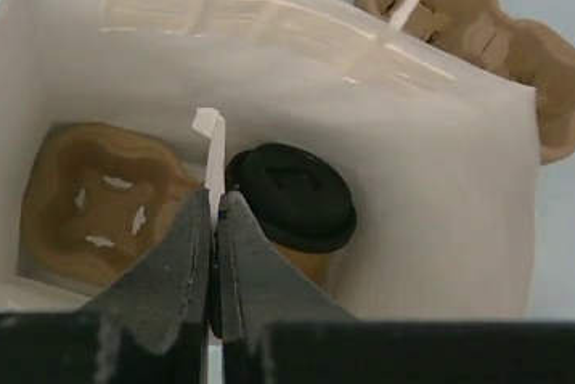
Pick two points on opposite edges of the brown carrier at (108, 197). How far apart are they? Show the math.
Real size ~ 10.8 cm
Edge pixels: (85, 284), (127, 130)
Size in the image = sqrt((127 - 85)**2 + (284 - 130)**2) = 160 px
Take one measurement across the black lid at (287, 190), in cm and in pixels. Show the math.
Real size ~ 8.3 cm
Edge pixels: (247, 150), (343, 246)
Size in the image = sqrt((343 - 247)**2 + (246 - 150)**2) = 136 px
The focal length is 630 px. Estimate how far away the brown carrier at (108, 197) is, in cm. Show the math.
Depth = focal length * real size / size in the image = 630 * 10.8 / 160 = 42.5 cm
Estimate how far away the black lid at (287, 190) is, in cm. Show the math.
Depth = focal length * real size / size in the image = 630 * 8.3 / 136 = 38.4 cm
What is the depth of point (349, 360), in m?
0.032
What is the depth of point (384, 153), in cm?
34.3
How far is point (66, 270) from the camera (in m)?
0.416
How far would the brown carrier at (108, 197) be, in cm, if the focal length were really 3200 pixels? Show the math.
Depth = focal length * real size / size in the image = 3200 * 10.8 / 160 = 216.0 cm
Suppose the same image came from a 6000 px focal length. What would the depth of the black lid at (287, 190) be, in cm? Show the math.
Depth = focal length * real size / size in the image = 6000 * 8.3 / 136 = 366.2 cm
